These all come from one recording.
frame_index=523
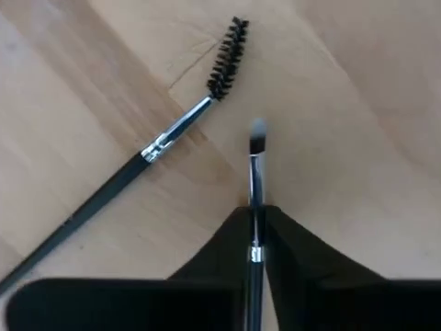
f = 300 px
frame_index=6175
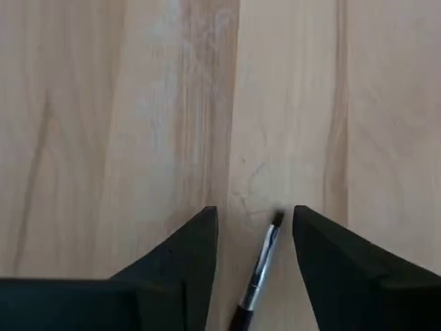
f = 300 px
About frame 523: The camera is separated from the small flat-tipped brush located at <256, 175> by 3.8 inches.
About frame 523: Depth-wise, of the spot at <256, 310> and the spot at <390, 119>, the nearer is the spot at <390, 119>.
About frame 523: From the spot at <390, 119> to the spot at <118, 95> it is 3.2 inches.
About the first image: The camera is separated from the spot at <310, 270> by 2.4 inches.
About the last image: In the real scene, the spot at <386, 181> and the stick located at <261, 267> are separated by 2.2 inches, point to point.
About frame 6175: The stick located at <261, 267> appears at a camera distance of 4.0 inches.
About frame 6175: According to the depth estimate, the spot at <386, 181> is 4.3 inches from the camera.
